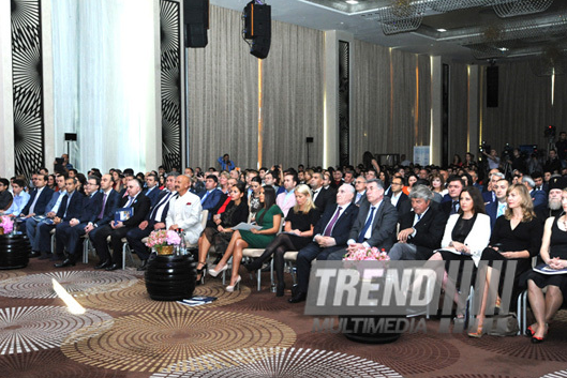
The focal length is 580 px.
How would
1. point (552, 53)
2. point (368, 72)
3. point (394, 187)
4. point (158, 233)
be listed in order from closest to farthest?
1. point (158, 233)
2. point (394, 187)
3. point (552, 53)
4. point (368, 72)

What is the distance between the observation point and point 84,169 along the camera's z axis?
14.0m

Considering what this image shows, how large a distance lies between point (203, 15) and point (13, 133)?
4.68 meters

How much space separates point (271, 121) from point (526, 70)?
574 inches

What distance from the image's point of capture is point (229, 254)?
6616 millimetres

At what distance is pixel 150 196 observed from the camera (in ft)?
28.6

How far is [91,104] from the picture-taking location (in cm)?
1408

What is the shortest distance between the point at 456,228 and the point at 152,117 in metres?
10.5

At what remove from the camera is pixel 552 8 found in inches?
686

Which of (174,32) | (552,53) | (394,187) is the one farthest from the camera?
(552,53)

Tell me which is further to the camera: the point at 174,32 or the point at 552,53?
the point at 552,53

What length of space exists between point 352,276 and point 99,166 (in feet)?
35.3

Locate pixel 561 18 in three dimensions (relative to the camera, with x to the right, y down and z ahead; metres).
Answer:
(8.31, -5.11, 17.58)

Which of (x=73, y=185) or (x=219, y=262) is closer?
(x=219, y=262)

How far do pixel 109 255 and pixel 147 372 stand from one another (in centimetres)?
403

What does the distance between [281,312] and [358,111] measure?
16368 millimetres

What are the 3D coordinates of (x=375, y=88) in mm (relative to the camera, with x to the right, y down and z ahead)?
(3497, -3830, 22129)

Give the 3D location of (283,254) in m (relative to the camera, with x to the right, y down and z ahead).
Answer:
(0.00, 0.70, 6.20)

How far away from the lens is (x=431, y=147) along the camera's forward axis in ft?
84.3

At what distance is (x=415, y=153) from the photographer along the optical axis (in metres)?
24.4

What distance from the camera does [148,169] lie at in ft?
47.6

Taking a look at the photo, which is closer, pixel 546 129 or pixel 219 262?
pixel 219 262

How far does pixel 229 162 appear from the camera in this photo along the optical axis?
1617 cm
